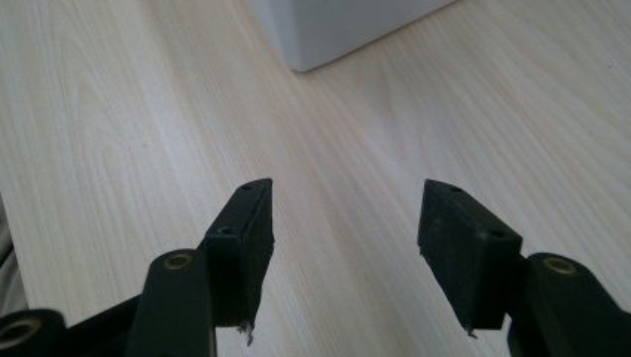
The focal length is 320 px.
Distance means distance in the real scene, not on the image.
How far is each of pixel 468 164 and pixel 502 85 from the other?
2.38 inches

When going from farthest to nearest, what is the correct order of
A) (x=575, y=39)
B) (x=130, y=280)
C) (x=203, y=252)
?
(x=575, y=39) > (x=130, y=280) > (x=203, y=252)

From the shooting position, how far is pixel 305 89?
21.5 cm

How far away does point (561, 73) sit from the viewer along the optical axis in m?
0.21

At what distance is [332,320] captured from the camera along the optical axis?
0.592ft

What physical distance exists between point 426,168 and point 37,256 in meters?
0.24

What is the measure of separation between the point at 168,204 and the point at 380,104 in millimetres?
148

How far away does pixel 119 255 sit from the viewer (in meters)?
0.19

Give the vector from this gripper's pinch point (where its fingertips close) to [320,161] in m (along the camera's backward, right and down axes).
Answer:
(-0.090, -0.005, -0.017)

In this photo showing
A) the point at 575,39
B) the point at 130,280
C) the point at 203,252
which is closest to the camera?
the point at 203,252

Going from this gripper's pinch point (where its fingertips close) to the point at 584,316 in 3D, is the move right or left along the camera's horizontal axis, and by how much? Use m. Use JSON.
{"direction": "right", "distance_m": 0.036}

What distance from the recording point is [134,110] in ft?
0.71

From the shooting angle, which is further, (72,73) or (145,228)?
(72,73)

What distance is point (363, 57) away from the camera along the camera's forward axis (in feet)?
0.72

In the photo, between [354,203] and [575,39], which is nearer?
[354,203]

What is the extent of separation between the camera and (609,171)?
19.5 cm

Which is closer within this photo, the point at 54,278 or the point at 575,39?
the point at 54,278

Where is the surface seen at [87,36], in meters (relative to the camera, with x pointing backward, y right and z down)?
(-0.231, -0.164, -0.102)

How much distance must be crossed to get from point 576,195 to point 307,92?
17.6 centimetres

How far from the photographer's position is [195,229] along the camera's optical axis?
0.641 ft

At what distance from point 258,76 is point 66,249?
16.1 cm

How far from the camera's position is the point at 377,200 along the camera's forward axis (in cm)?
19.6

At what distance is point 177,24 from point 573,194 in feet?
0.93

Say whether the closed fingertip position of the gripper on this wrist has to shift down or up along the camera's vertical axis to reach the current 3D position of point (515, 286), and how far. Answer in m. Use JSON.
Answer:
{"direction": "down", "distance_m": 0.017}

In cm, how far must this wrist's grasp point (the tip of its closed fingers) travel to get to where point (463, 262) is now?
4.7

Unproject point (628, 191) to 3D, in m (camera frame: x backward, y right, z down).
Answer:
(-0.191, 0.186, 0.008)

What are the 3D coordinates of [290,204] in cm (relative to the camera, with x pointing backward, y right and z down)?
(-19.7, -1.5, 1.6)
